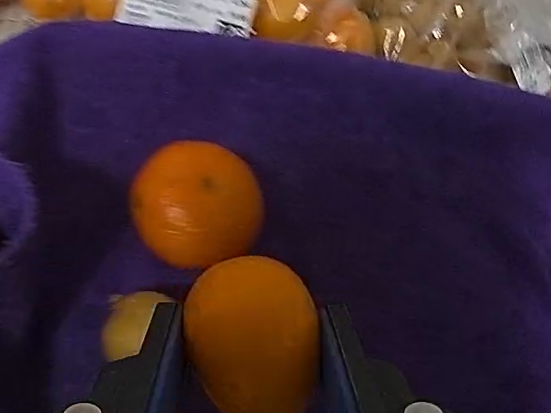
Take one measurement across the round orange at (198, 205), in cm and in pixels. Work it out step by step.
Actual size: about 4.2 cm
Edges: (129, 205), (263, 205)
Size in pixels = 263 - 129 = 134 px
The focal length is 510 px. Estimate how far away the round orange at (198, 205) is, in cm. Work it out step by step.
Distance = focal length * actual size / size in pixels = 510 * 4.2 / 134 = 16.0 cm
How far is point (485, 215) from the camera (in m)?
0.208
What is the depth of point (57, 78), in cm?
16.8
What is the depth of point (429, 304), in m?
0.181
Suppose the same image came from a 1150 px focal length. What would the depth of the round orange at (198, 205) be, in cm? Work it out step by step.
Distance = focal length * actual size / size in pixels = 1150 * 4.2 / 134 = 36.0 cm
